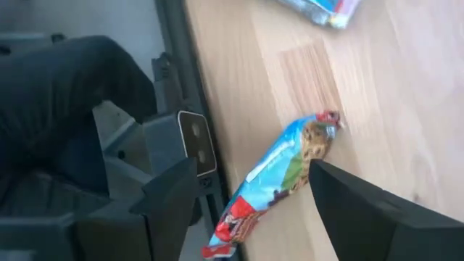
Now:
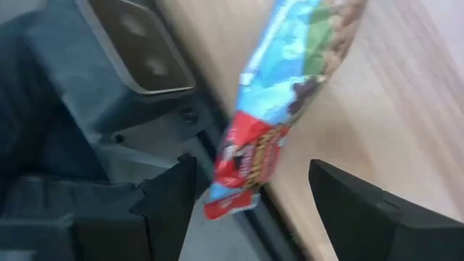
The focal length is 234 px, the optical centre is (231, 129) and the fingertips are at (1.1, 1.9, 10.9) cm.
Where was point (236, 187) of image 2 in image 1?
[225, 241]
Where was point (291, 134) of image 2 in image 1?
[267, 214]
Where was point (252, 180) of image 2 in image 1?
[235, 239]
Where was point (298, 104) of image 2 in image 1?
[274, 202]
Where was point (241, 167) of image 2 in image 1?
[232, 230]
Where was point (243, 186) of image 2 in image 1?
[229, 242]
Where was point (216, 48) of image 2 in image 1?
[235, 148]
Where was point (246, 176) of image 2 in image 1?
[233, 236]
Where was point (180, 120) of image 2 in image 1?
[199, 183]
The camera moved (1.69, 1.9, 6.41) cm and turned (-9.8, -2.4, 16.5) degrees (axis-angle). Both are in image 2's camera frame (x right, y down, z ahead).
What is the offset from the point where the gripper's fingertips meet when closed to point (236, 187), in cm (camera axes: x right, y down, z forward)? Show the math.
In image 1: (225, 241)
Lens distortion: small
Corrected for the turn = (225, 241) rotated by (9.8, 2.4, -16.5) degrees = (259, 192)
Disparity in x = 259 − 236 = 23 px
Pixels from centre = 259 − 231 = 28 px
Depth = (focal length × move right − pixels from centre × move ahead) ÷ disparity = (234 × 1.69 − 28 × 6.41) ÷ 23 = (395.46 − 179.48) ÷ 23 = 215.98 ÷ 23 = 9.4 cm
Right of the camera = (x − centre x) × depth ÷ focal length = (236 − 231) × 9.4 ÷ 234 = 0.2 cm
Down from the camera = (y − centre y) × depth ÷ focal length = (187 − 129) × 9.4 ÷ 234 = 2.3 cm
From the fingertips = (right, down, depth) − fingertips = (0.2, 2.3, 9.4) − (1.1, 1.9, 10.9) = (-0.9, 0.4, -1.5) cm
Between the fingers? yes
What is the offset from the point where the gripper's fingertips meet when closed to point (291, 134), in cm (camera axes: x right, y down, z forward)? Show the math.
In image 1: (267, 214)
Lens distortion: small
Corrected for the turn = (267, 214) rotated by (9.8, 2.4, -16.5) degrees = (292, 158)
Disparity in y = 158 − 134 = 24 px
Pixels from centre = 158 − 129 = 29 px
Depth = (focal length × move down − pixels from centre × move ahead) ÷ disparity = (234 × 1.9 − 29 × 6.41) ÷ 24 = (444.6 − 185.89) ÷ 24 = 258.71 ÷ 24 = 10.8 cm
Right of the camera = (x − centre x) × depth ÷ focal length = (291 − 231) × 10.8 ÷ 234 = 2.8 cm
Down from the camera = (y − centre y) × depth ÷ focal length = (134 − 129) × 10.8 ÷ 234 = 0.2 cm
From the fingertips = (right, down, depth) − fingertips = (2.8, 0.2, 10.8) − (1.1, 1.9, 10.9) = (1.7, -1.7, -0.1) cm
Between the fingers? maybe
